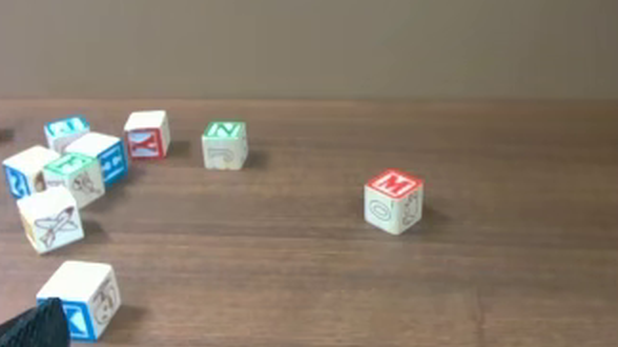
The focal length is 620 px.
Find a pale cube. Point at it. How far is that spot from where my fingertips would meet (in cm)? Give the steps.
Where the fingertips would meet: at (364, 339), depth ~ 9.5 cm
Pale cube: at (81, 285), depth ~ 33.8 cm
Forward = object depth - fingertip depth = 33.8 - 9.5 = 24.3 cm
Right of the fingertips ~ -15.6 cm
Down from the fingertips ~ 6.0 cm
Distance = sqrt(forward**2 + right**2 + down**2) = sqrt(24.3**2 + (-15.6)**2 + 6.0**2) = 29.5 cm
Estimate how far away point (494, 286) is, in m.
0.38
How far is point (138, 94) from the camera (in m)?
0.64
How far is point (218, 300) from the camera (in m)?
0.37
